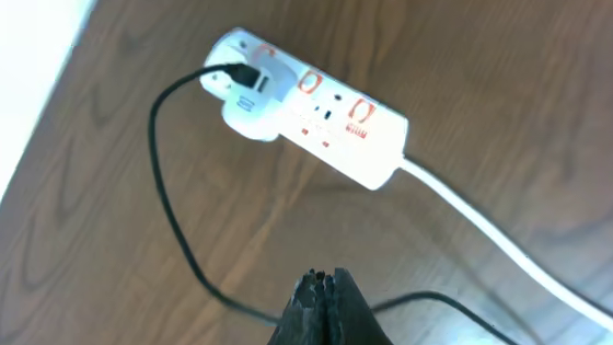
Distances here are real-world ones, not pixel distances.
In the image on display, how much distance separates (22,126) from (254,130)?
1.137ft

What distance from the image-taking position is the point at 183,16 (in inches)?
15.21

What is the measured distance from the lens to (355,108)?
0.297m

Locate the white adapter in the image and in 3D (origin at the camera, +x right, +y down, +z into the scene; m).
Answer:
[246,107], at (-0.049, -0.053, 0.293)

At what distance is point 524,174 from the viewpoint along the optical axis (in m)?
0.276

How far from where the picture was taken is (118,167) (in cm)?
41.3

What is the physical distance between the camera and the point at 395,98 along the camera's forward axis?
311 millimetres

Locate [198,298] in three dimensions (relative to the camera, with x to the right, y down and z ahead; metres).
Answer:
(-0.113, 0.133, 0.376)

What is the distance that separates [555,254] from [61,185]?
528mm

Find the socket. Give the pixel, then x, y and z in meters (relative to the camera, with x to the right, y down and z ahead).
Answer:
[317, 113], at (0.010, -0.051, 0.308)

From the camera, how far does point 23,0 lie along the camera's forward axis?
1.232 ft

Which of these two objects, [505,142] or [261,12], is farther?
[261,12]

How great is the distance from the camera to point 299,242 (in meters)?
0.339

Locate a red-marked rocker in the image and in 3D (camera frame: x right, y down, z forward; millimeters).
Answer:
(309, 82), at (3, -79, 313)

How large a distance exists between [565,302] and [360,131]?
206 millimetres

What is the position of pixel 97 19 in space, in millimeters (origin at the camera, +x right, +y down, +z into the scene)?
(-249, -184, 426)

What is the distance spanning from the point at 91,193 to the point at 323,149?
30.0 centimetres

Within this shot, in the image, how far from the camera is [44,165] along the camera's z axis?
1.488 feet

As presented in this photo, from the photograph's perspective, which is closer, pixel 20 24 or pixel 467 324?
pixel 467 324

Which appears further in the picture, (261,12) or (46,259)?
(46,259)
